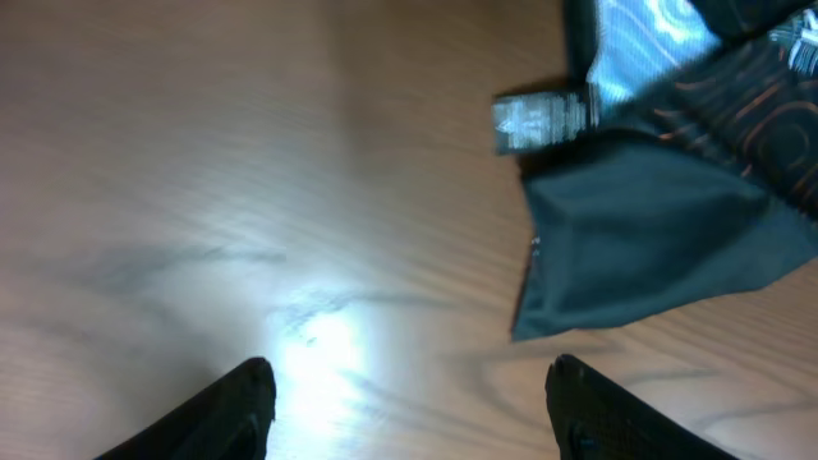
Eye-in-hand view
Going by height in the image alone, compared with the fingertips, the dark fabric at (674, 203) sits higher.
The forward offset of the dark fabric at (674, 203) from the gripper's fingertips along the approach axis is 15.4 cm.
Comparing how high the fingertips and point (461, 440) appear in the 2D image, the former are higher.
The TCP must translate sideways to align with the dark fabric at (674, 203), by 15.4 cm right.
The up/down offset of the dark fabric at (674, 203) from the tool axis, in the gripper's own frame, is 2.0 cm down.
